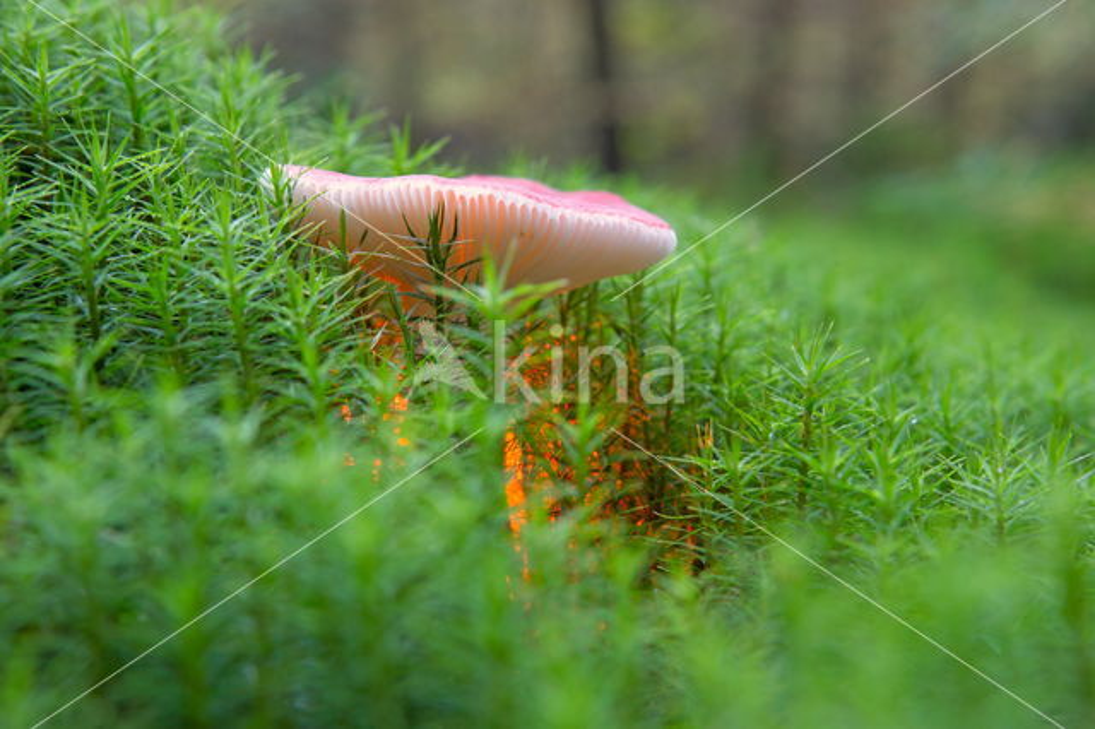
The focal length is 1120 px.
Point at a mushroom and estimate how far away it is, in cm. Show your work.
Location: (481, 226)
Edge pixels: (293, 199), (673, 243)
Size in the image = sqrt((673 - 293)^2 + (243 - 199)^2) = 383 px
Real size: about 7.0 cm
Distance = focal length * real size / size in the image = 1120 * 7.0 / 383 = 20.5 cm
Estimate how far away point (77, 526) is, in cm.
14.5
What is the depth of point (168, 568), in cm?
14.8
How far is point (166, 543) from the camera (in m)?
0.150
